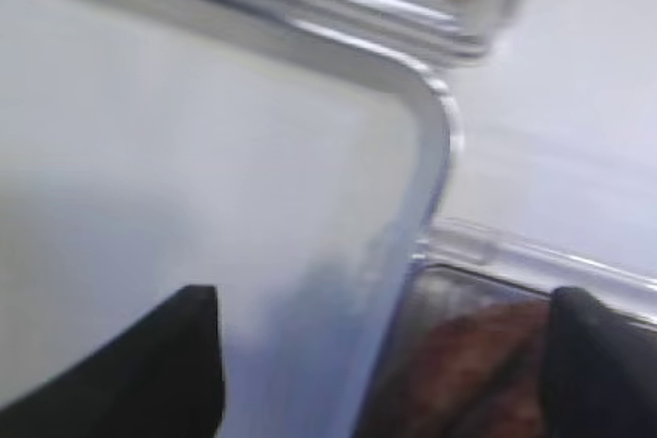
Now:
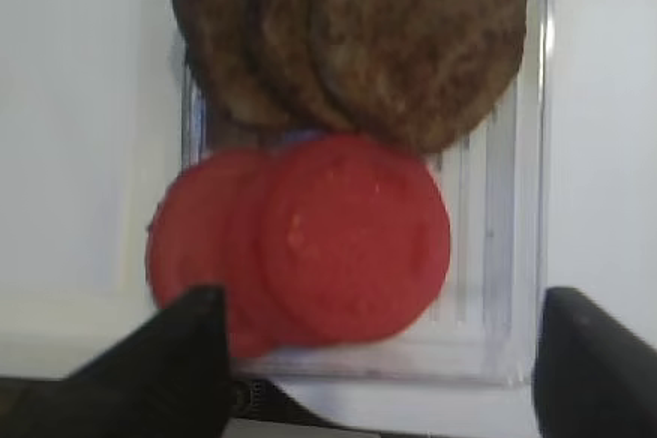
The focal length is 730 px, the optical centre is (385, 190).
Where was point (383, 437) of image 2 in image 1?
out of view
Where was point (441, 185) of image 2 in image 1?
out of view
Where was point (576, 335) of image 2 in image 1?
on the gripper
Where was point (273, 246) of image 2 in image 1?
out of view
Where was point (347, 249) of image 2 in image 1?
out of view
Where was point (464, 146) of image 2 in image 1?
out of view
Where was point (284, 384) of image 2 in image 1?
out of view
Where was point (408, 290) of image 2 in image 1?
out of view
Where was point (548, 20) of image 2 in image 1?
out of view
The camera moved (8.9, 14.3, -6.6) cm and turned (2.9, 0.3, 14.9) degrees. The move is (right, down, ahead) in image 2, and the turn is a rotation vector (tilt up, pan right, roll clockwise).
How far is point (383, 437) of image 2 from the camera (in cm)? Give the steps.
In image 1: out of view, so can't triangulate
Estimated depth ≈ 31.3 cm
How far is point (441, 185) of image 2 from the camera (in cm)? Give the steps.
In image 1: out of view, so can't triangulate
Estimated depth ≈ 30.8 cm
